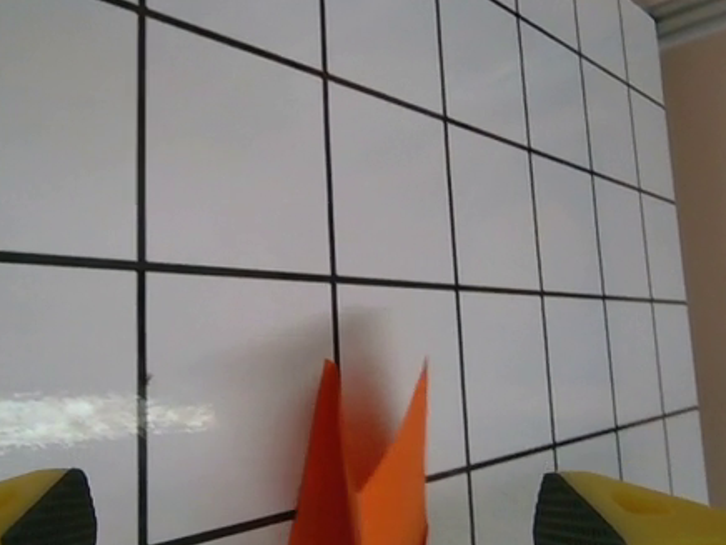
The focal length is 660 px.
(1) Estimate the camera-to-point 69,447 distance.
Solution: 20.8cm
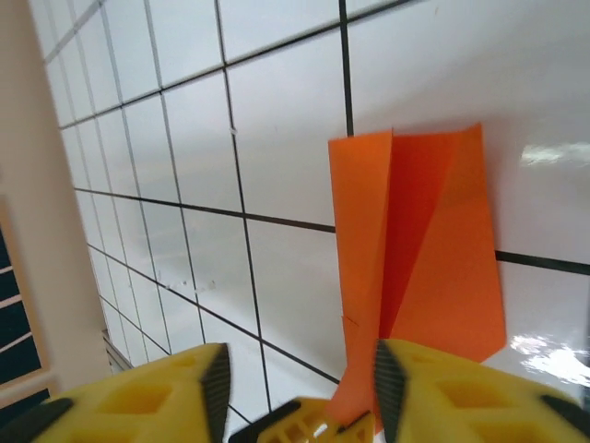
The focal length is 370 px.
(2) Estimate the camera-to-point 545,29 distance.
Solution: 11.4cm
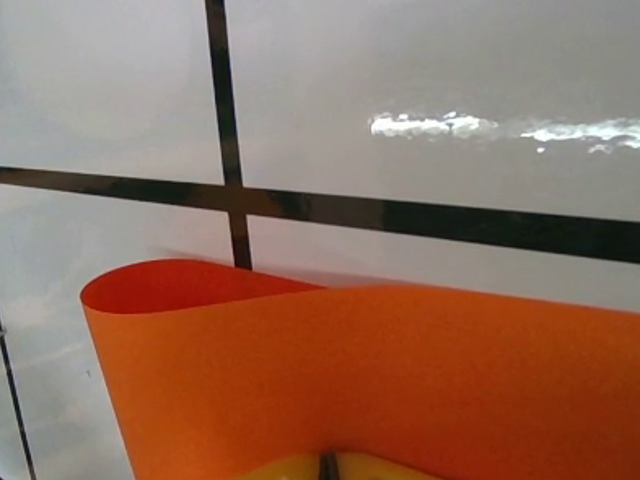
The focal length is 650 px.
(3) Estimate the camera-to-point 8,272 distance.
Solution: 15.5cm
